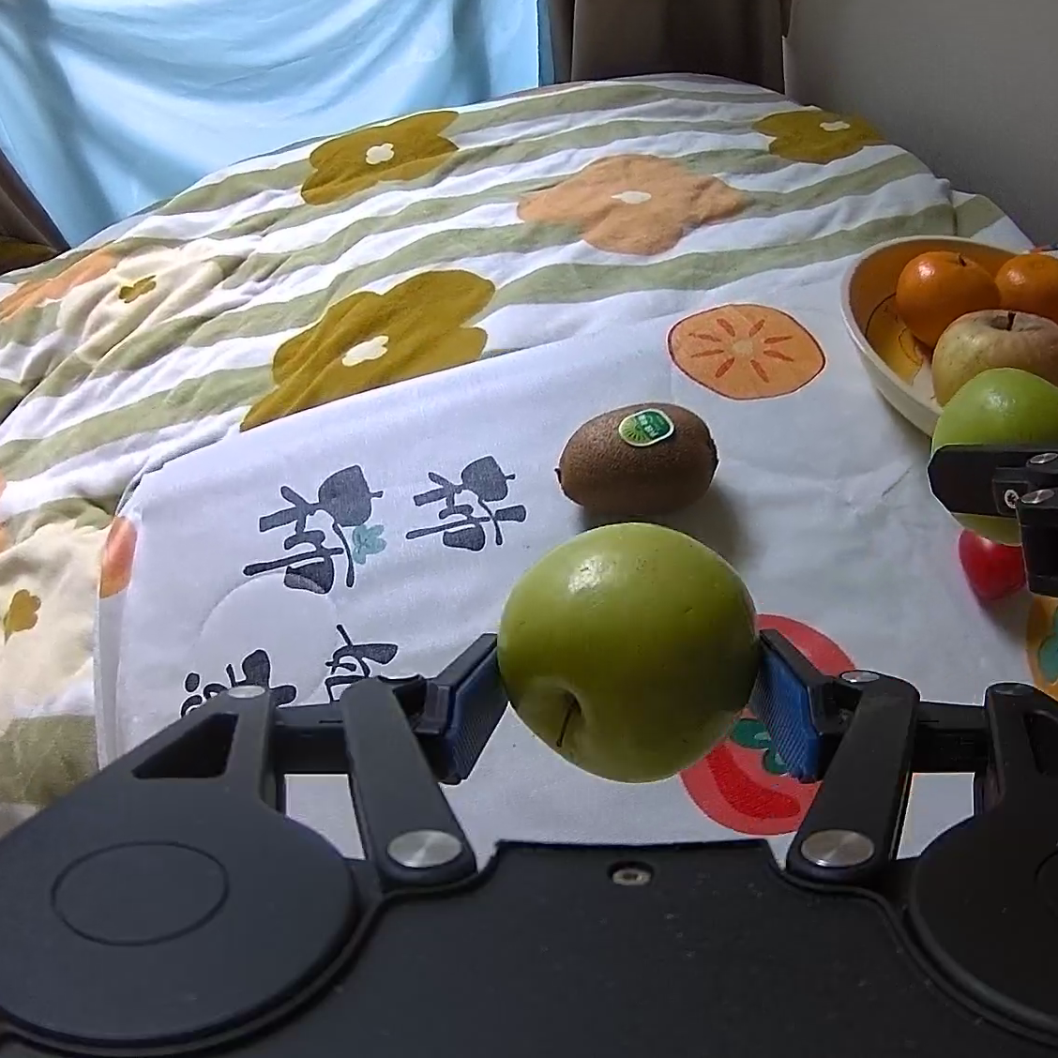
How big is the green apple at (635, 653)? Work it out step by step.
True size ≈ 4.8 cm
Edge pixels: (534, 565), (727, 733)
Apparent size = √((727 − 534)² + (733 − 565)²) = 256 px
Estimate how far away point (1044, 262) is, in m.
0.35
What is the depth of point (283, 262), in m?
0.83
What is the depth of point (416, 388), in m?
0.36
